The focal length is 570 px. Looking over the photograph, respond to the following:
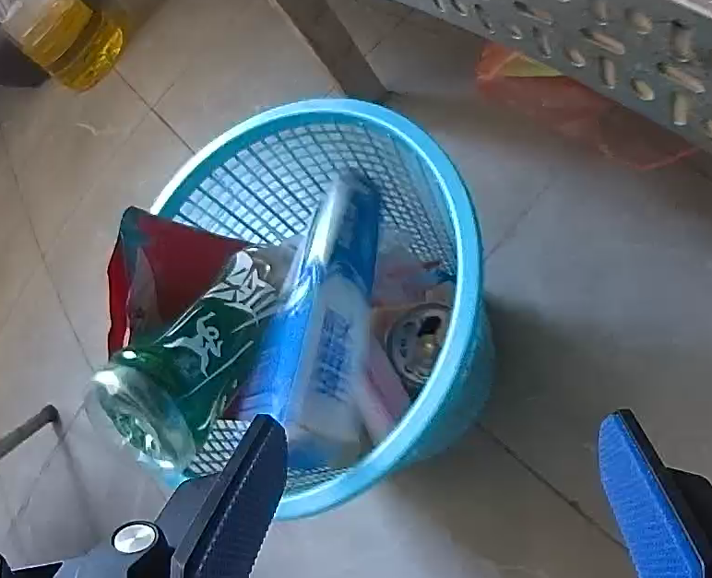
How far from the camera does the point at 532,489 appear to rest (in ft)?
1.360

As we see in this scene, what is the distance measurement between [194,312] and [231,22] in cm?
65.6

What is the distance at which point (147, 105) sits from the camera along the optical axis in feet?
2.742

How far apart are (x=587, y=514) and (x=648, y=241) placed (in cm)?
23.2

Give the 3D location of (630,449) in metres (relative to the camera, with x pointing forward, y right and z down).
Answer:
(0.089, 0.048, 0.029)

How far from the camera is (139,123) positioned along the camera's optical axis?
0.826 metres

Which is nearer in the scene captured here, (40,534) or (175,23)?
(40,534)

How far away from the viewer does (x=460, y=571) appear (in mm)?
419

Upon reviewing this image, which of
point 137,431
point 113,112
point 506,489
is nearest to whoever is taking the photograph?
point 137,431

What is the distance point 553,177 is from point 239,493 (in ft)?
1.525

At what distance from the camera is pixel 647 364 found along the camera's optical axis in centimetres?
40.2

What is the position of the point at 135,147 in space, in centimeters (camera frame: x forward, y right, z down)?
(81.0, -34.5, -21.3)

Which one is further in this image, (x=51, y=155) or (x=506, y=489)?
(x=51, y=155)

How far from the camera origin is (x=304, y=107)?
1.170ft

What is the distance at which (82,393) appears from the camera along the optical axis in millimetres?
686

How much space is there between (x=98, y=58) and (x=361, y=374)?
0.926 metres

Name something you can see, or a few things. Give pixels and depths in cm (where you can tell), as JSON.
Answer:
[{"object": "green drink bottle", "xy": [190, 361], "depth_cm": 30.2}, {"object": "blue mesh waste basket", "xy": [456, 252]}, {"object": "blue toothpaste box", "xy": [330, 314], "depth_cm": 33.1}, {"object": "red wrapper", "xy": [154, 254], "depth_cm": 36.8}, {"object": "perforated metal shelf", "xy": [706, 48]}]

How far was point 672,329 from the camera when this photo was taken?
1.313 feet
